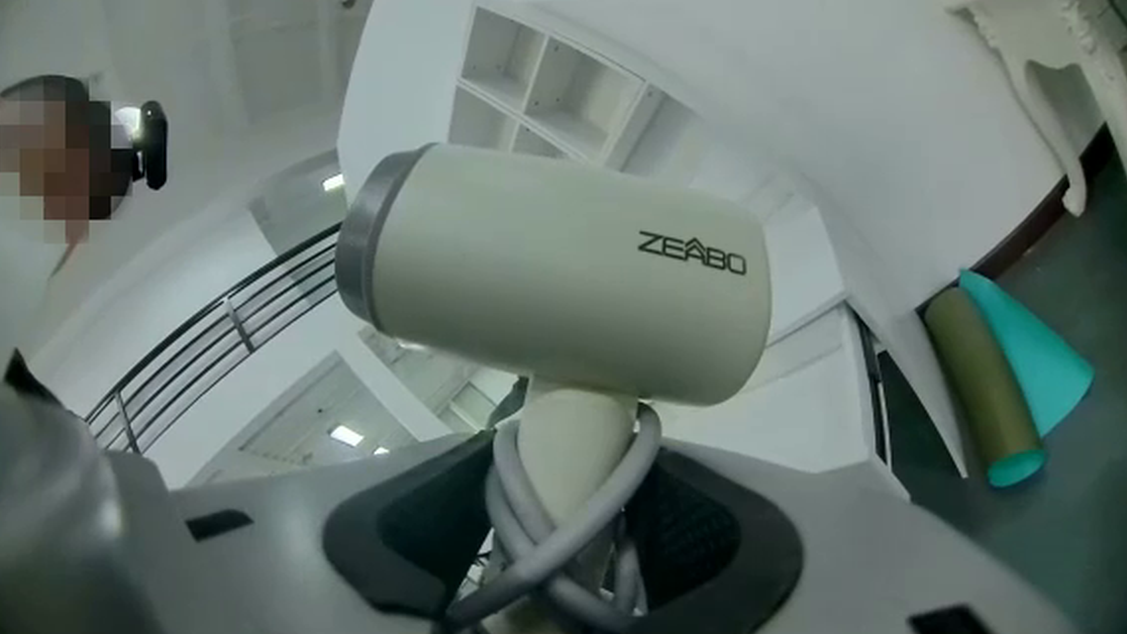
Q: Measure the width of the hair dryer from the image. Measure in millimetres.
A: 68
